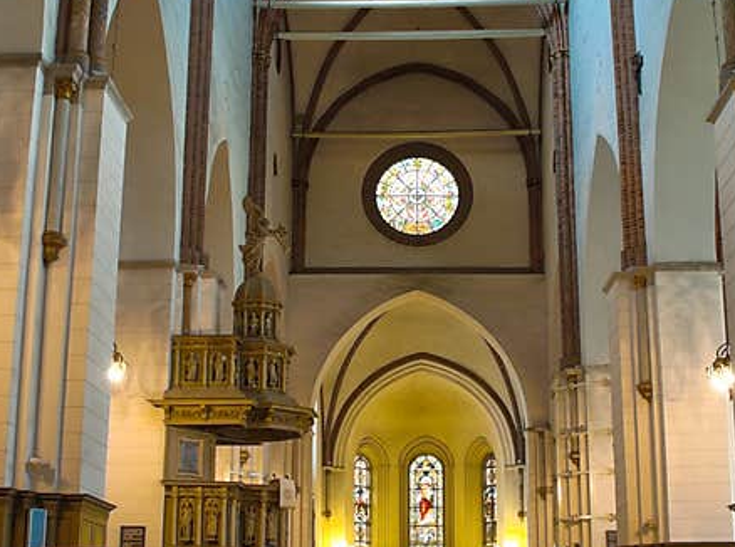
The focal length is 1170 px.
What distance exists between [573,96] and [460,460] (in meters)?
17.5

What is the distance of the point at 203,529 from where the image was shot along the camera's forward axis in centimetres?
1474

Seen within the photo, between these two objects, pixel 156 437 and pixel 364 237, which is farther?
pixel 364 237

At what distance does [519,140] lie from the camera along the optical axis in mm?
27435

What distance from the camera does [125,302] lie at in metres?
14.7

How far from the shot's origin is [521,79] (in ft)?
87.3

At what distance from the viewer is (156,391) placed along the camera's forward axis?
1457 centimetres

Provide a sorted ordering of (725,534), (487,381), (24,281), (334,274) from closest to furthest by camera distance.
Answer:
(24,281) < (725,534) < (334,274) < (487,381)

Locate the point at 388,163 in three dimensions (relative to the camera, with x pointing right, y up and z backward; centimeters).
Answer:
(50, 252, -2747)

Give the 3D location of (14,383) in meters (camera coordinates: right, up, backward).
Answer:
(-2.82, -0.89, -9.54)

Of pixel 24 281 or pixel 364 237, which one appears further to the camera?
pixel 364 237

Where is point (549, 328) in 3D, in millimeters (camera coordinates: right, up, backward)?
(3938, -1177, -25195)

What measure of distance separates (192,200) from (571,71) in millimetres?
8966

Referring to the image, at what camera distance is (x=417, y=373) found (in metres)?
33.9

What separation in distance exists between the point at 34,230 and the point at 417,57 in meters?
18.6

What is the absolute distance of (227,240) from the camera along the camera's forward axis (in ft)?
60.7

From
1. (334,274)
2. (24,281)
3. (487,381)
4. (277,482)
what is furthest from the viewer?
(487,381)

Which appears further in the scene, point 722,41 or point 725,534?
point 725,534

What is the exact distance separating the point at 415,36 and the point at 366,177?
20.7 ft

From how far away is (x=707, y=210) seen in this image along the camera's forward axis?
1402cm

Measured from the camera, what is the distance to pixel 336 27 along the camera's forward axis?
2636cm

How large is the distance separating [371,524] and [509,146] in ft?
45.5

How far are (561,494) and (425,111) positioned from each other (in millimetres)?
10479
